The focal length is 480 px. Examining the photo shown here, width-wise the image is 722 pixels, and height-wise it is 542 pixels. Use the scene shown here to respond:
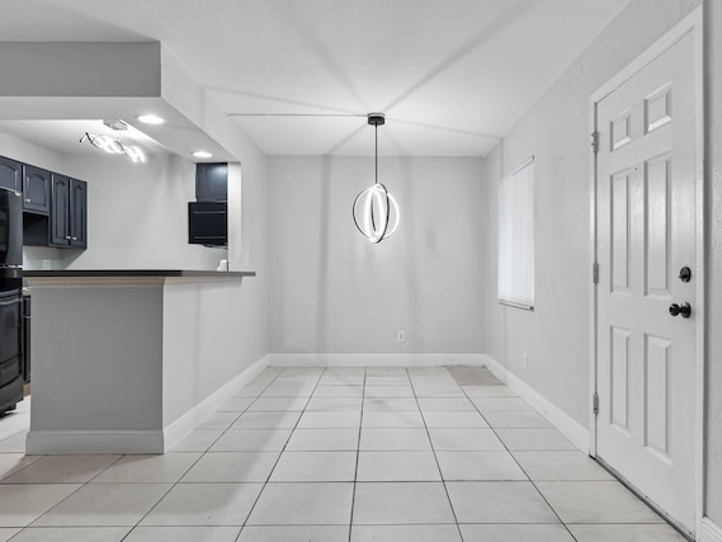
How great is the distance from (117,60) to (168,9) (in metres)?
0.62

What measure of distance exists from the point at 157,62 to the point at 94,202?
344 centimetres

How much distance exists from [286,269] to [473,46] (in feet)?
11.3

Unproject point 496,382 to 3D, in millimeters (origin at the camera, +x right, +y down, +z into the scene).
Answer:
(1349, 1108, 4708)

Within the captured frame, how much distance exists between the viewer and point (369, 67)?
3209 millimetres

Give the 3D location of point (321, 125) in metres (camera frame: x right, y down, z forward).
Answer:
(-0.36, -1.35, 4.46)

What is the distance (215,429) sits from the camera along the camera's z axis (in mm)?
3337

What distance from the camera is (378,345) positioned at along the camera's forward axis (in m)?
5.64

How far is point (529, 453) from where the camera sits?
2807mm

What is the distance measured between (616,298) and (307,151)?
3856mm

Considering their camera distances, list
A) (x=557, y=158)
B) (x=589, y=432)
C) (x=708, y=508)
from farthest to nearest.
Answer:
(x=557, y=158)
(x=589, y=432)
(x=708, y=508)

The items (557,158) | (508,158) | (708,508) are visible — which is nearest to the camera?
(708,508)

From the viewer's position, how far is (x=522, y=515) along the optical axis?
2071 millimetres

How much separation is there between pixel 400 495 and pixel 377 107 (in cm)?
296

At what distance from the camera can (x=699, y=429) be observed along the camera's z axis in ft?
5.83

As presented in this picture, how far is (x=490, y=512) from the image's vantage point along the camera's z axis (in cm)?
211

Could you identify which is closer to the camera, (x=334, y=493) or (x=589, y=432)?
(x=334, y=493)

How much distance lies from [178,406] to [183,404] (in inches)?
3.2

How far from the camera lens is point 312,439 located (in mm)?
3093

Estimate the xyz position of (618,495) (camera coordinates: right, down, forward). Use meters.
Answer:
(1.23, 1.07, 2.24)

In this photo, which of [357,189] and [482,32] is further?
[357,189]

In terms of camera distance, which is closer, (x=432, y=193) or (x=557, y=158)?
(x=557, y=158)

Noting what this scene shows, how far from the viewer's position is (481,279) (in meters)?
5.64
